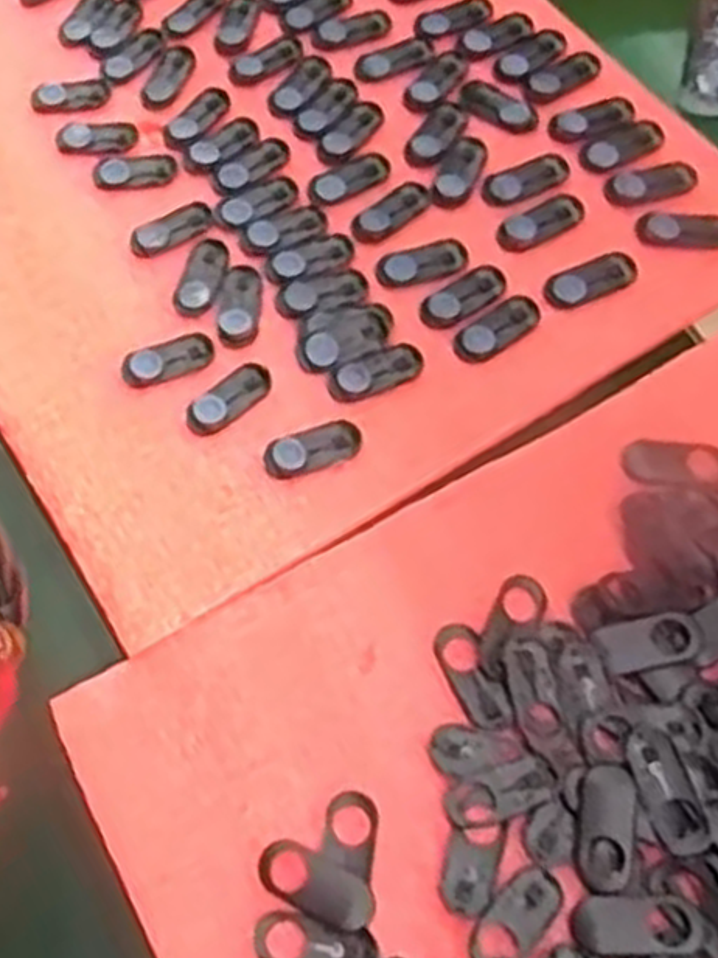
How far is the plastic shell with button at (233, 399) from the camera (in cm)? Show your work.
Endpoints: (191, 430), (267, 370)
True size ≈ 3.2 cm
Apparent size = √((267 - 191)² + (430 - 370)²) = 97 px
Focal length ≈ 1150 px
Distance = focal length × true size / apparent size = 1150 × 3.2 / 97 = 37.9 cm
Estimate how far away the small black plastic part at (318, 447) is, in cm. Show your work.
Endpoints: (264, 466), (360, 435)
True size ≈ 3.2 cm
Apparent size = √((360 - 264)² + (466 - 435)²) = 101 px
Distance = focal length × true size / apparent size = 1150 × 3.2 / 101 = 36.4 cm
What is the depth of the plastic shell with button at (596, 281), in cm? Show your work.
Endpoints: (546, 300), (634, 263)
True size ≈ 3.2 cm
Apparent size = √((634 - 546)² + (300 - 263)²) = 95 px
Distance = focal length × true size / apparent size = 1150 × 3.2 / 95 = 38.7 cm
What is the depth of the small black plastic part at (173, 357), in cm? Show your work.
Endpoints: (122, 375), (213, 345)
True size ≈ 3.2 cm
Apparent size = √((213 - 122)² + (375 - 345)²) = 96 px
Distance = focal length × true size / apparent size = 1150 × 3.2 / 96 = 38.3 cm
